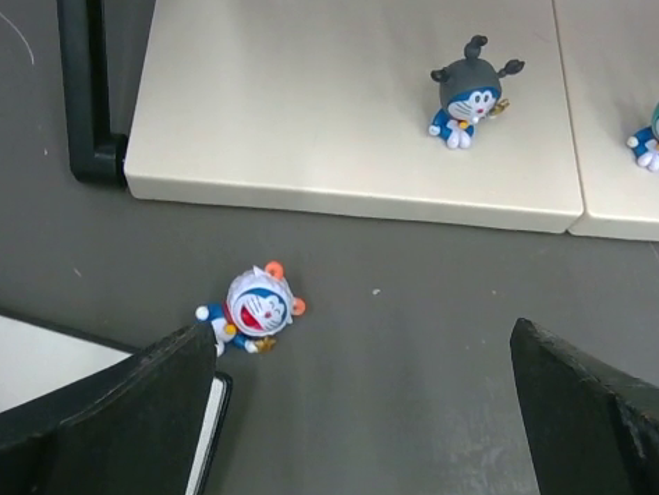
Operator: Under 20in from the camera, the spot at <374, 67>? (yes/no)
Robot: yes
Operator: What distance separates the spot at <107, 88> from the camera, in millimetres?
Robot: 268mm from the camera.
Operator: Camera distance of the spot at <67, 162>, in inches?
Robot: Depth: 11in.
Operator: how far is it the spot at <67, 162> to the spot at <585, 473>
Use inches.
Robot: Around 11in.
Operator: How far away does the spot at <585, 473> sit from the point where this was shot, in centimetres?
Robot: Its depth is about 10cm.
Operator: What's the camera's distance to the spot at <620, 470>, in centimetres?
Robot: Its depth is about 8cm.
